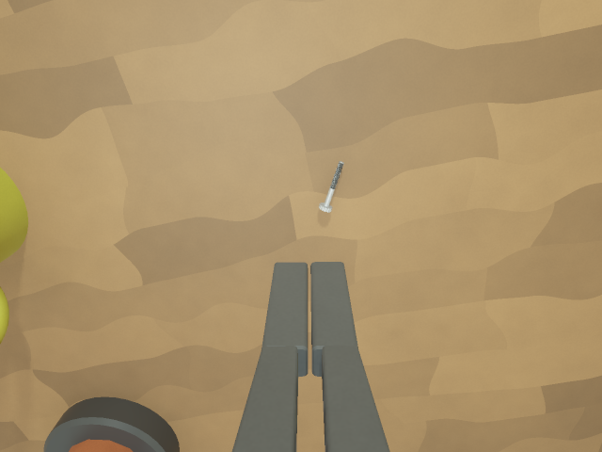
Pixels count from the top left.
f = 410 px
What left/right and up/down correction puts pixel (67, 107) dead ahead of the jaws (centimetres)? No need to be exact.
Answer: Correction is 12 cm to the left and 3 cm up.
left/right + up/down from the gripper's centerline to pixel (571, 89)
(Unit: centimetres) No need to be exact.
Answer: The offset is 12 cm to the right and 4 cm up.
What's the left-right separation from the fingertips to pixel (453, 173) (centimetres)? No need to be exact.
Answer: 8 cm to the right or so.
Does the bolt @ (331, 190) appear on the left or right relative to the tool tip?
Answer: It's right for the bolt @ (331, 190).
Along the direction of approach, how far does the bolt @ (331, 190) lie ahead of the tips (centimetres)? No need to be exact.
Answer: About 10 cm.
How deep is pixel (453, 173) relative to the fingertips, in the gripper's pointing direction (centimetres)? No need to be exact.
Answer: 10 cm ahead.
